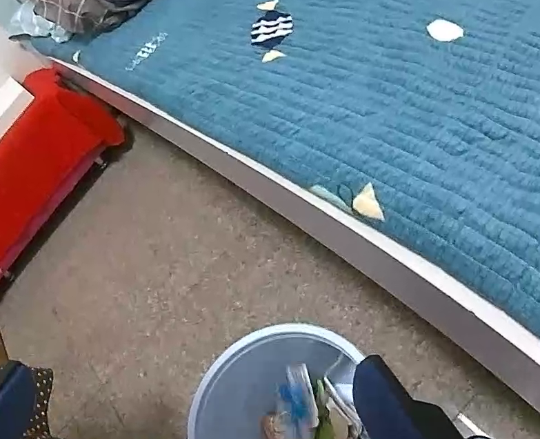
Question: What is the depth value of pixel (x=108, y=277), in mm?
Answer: 1062

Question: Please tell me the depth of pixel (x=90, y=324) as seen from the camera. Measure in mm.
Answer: 1003

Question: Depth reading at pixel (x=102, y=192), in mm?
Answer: 1262

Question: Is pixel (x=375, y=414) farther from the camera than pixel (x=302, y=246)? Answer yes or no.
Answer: no

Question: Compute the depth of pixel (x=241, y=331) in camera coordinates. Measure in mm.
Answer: 829

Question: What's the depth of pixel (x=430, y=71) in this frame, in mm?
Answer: 396

